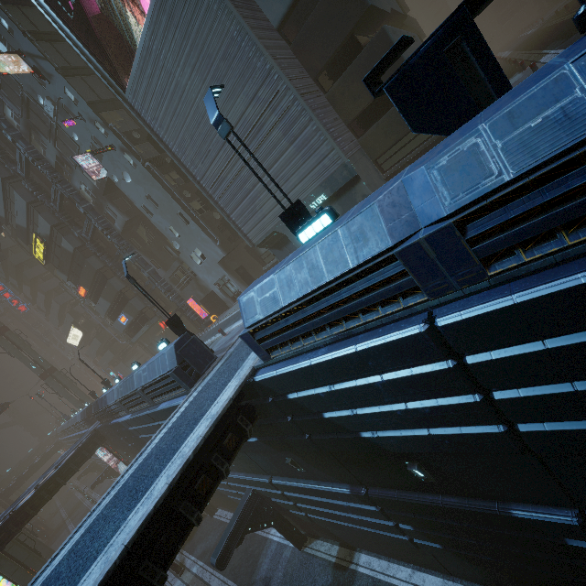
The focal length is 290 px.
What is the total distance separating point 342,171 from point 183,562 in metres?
31.6

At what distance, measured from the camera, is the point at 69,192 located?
26.9 meters

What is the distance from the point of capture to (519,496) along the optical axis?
23.2 ft

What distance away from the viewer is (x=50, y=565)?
8242mm

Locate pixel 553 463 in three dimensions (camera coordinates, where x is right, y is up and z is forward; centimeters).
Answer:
(533, -350, 600)

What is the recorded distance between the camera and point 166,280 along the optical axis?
1253 inches

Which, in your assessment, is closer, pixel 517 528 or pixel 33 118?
pixel 517 528

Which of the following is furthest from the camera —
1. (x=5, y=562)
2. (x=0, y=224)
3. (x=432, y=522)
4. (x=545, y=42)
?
(x=0, y=224)

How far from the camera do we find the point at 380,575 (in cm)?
1359

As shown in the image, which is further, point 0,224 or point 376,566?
point 0,224

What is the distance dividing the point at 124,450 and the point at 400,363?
37.6 m

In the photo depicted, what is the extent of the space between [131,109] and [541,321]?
2369 cm

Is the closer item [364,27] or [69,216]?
[364,27]

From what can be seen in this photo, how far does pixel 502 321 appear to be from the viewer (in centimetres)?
452

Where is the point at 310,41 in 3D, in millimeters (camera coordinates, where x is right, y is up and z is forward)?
(927, 13048, 15211)

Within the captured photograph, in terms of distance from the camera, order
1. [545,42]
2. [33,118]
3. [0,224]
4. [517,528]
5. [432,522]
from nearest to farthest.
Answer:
[517,528] → [432,522] → [545,42] → [33,118] → [0,224]

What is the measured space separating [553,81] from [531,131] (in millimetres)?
564

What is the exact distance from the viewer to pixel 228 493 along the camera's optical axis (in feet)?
67.2

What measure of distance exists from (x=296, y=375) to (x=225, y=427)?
3910mm

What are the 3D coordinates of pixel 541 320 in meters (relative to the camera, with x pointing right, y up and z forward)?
(3.60, -0.39, 4.24)

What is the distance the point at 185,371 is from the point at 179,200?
16.4 m

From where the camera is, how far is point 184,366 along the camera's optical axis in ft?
44.7

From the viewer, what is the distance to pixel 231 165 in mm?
18094
